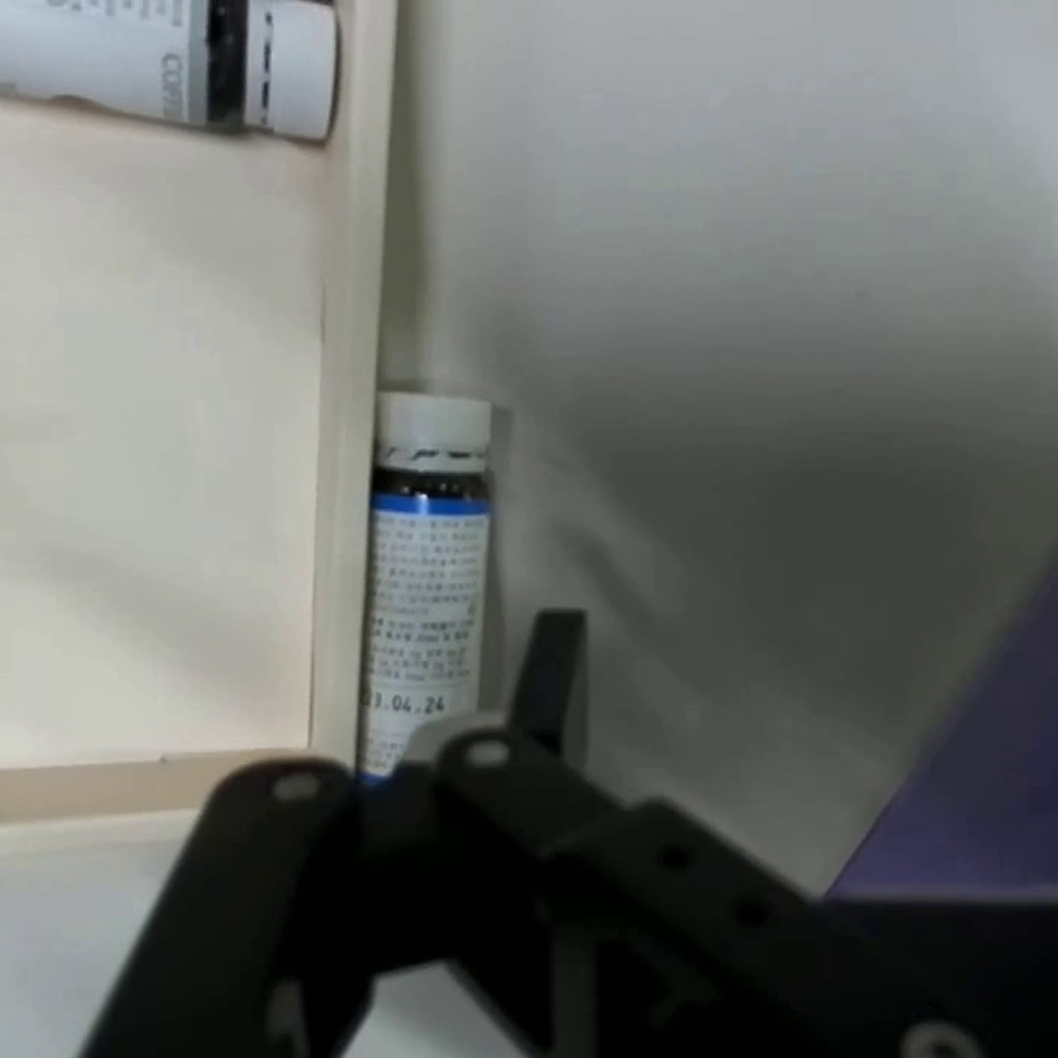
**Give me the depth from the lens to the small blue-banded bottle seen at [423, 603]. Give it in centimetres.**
Looks like 20.6 centimetres.

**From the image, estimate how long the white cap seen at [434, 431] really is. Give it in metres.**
It comes to about 0.021 metres.

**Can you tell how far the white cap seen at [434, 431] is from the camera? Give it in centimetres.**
It's roughly 20.2 centimetres from the lens.

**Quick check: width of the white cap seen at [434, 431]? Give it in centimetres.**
About 1.5 centimetres, judging by the image.

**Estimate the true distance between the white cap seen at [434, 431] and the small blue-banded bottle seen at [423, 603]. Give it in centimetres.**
I'd say 3.3 centimetres.

